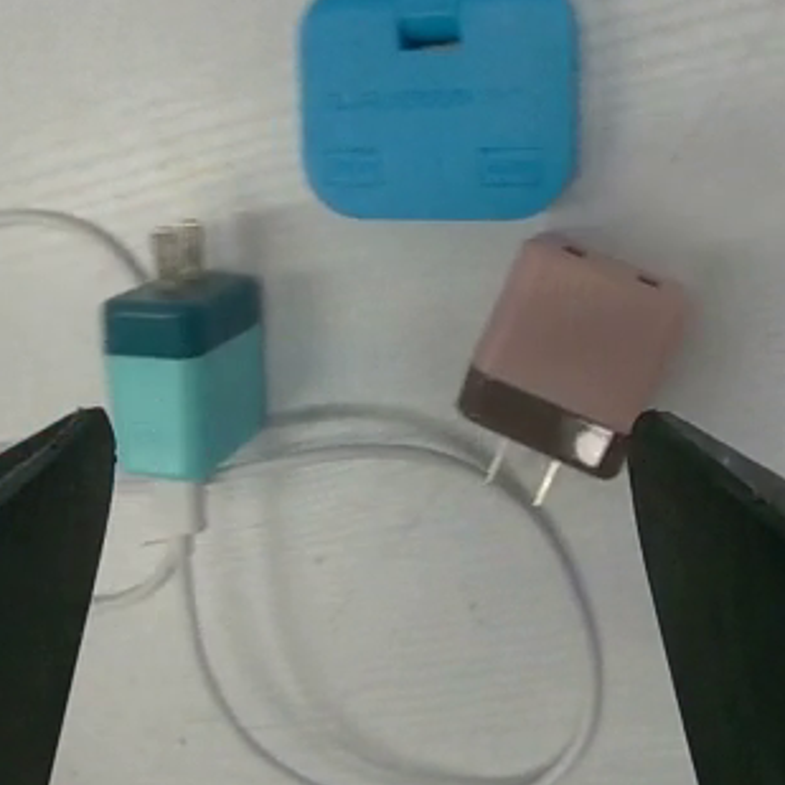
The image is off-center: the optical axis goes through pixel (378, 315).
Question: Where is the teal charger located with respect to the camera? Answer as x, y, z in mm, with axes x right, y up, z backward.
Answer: (-46, -13, -235)

